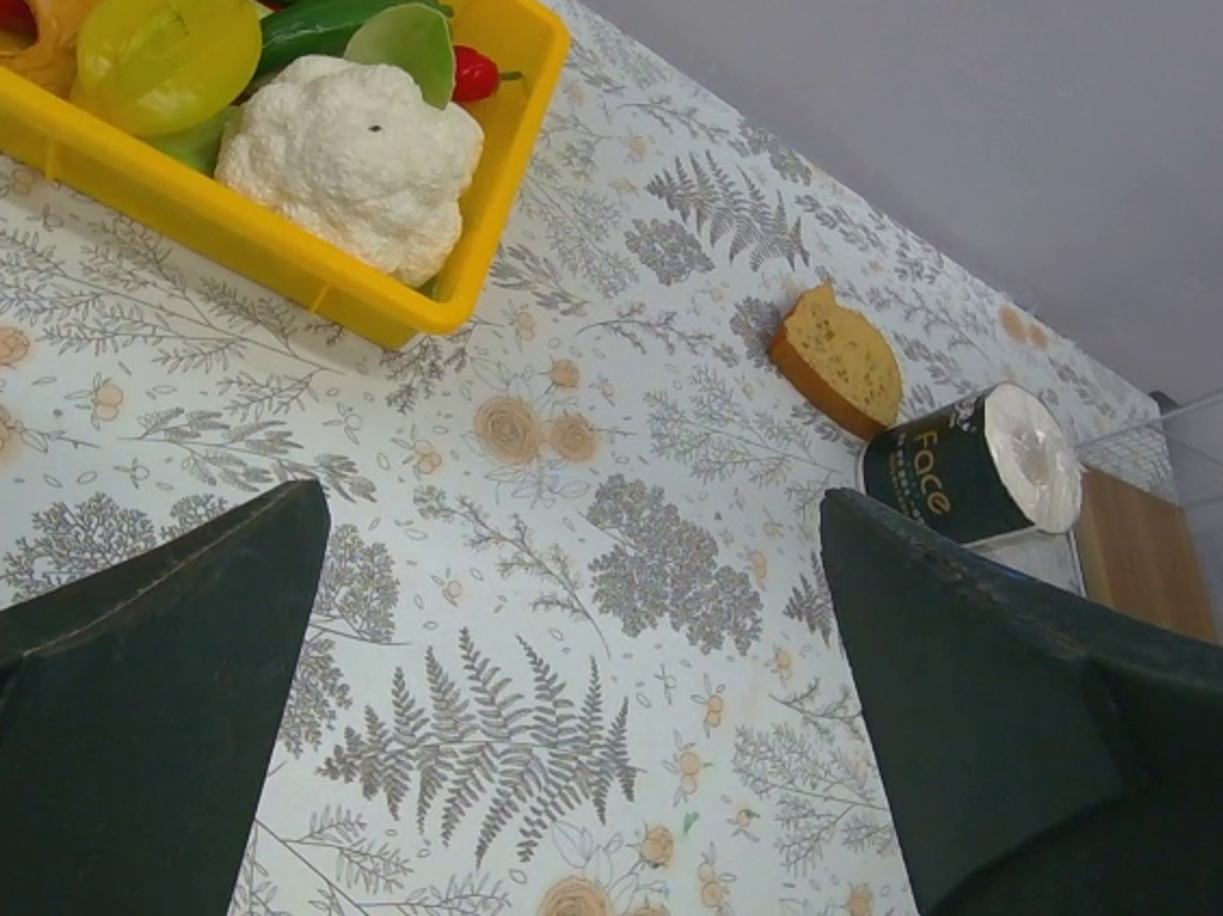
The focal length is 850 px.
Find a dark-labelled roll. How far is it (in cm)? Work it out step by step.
Pixel: (975, 468)
Edge pixels: (944, 408), (999, 545)
Size in pixels = √((999 − 944)² + (545 − 408)²) = 148 px
Real size ≈ 9.1 cm
Depth = focal length × real size ÷ size in pixels = 850 × 9.1 ÷ 148 = 52.3 cm
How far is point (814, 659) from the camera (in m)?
0.511
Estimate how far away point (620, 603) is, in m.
0.453
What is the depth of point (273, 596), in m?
0.126
